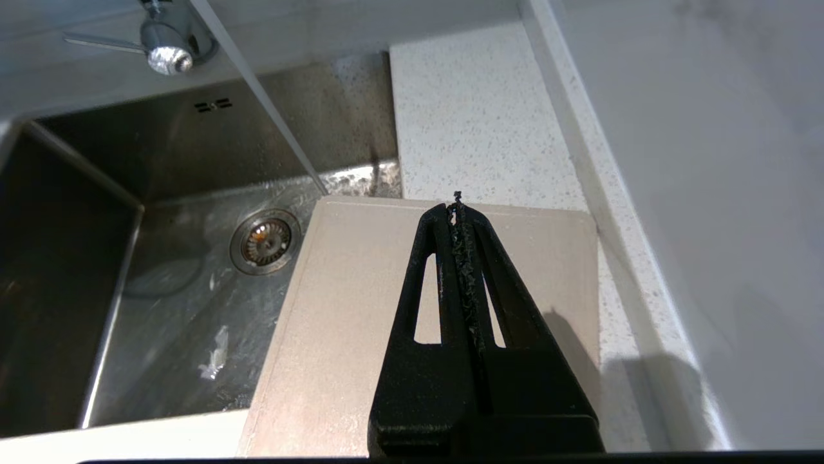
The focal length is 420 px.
The width of the drain at (264, 245) is 11 centimetres.
The distance from the camera to the drain at (264, 245) is 63 centimetres.
The distance between the lens and the cutting board is 30 centimetres.
